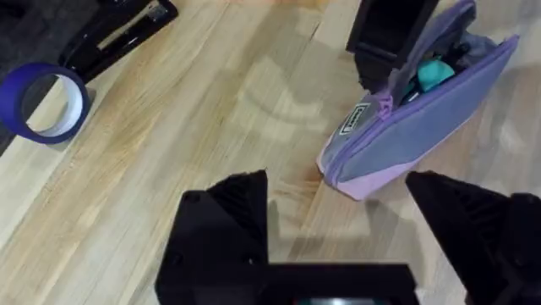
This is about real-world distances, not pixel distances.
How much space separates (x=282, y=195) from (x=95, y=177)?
9.49 inches

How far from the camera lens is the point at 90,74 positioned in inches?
17.26

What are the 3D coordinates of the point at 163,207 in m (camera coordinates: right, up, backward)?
(-0.125, -0.062, -0.367)

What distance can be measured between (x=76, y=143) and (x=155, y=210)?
15.4 centimetres

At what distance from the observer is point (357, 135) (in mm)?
283

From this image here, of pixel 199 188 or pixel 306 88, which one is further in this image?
pixel 306 88

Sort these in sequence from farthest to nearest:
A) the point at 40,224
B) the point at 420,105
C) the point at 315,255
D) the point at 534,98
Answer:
the point at 40,224
the point at 534,98
the point at 315,255
the point at 420,105

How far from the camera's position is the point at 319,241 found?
1.091ft

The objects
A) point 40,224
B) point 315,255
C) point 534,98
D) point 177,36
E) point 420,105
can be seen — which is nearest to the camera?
point 420,105

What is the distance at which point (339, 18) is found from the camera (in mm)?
421

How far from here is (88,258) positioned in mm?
359

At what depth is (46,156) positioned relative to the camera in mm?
411

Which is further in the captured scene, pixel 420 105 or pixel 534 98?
pixel 534 98

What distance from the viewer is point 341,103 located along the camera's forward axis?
380mm

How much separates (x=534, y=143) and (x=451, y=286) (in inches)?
7.20

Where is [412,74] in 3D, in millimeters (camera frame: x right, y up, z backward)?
(135, 76, -286)

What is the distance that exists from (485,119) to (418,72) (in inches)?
3.78

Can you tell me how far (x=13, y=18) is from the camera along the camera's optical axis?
5.224 feet

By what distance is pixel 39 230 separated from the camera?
0.38m

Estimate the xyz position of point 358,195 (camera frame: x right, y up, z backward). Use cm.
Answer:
(9.7, -4.2, -32.8)

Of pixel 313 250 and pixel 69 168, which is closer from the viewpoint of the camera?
pixel 313 250

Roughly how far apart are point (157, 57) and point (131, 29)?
0.179ft

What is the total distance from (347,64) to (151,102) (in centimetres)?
26.4
